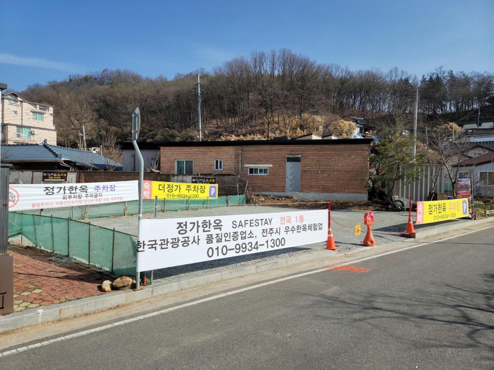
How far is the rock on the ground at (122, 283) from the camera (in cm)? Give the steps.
Opposite edges: (111, 283), (133, 282)
Physical size: about 38.7 cm
Size in pixels = sqrt((133 - 111)^2 + (283 - 282)^2) = 22 px
Focal length: about 340 px
Depth = focal length * physical size / size in pixels = 340 * 38.7 / 22 = 598.1 cm
